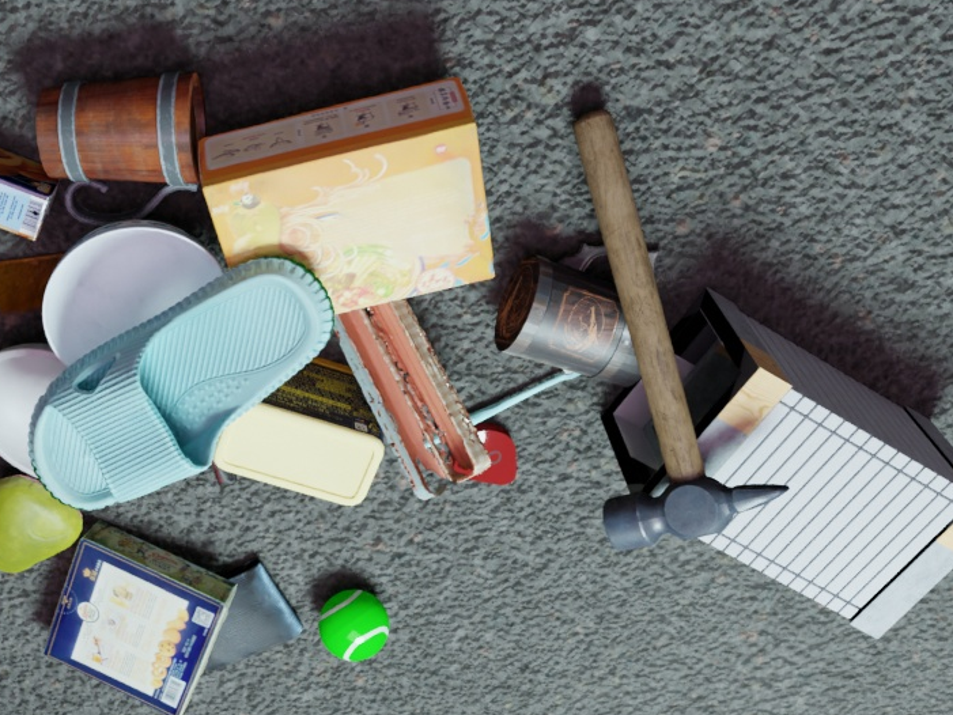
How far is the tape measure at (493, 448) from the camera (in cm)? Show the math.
Edges: (492, 422), (492, 485)
Real size parallel to the image plane ≈ 5.5 cm
Size in pixels = 485 - 422 = 63 px
Focal length ≈ 1250 px
Distance from the camera = focal length · real size / size in pixels = 1250 · 5.5 / 63 = 109.1 cm
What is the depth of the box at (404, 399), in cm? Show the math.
Edges: (364, 308), (457, 482)
Real size parallel to the image plane ≈ 15.6 cm
Size in pixels = √((457 - 364)² + (482 - 308)²) = 197 px
Distance from the camera = focal length · real size / size in pixels = 1250 · 15.6 / 197 = 99.0 cm
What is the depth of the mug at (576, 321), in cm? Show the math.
Edges: (495, 325), (638, 367)
Real size parallel to the image plane ≈ 11.8 cm
Size in pixels = √((638 - 495)² + (367 - 325)²) = 149 px
Distance from the camera = focal length · real size / size in pixels = 1250 · 11.8 / 149 = 99.0 cm
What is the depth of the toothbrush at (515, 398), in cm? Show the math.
Edges: (469, 421), (573, 371)
Real size parallel to the image plane ≈ 9.8 cm
Size in pixels = √((573 - 469)² + (421 - 371)²) = 115 px
Distance from the camera = focal length · real size / size in pixels = 1250 · 9.8 / 115 = 106.5 cm
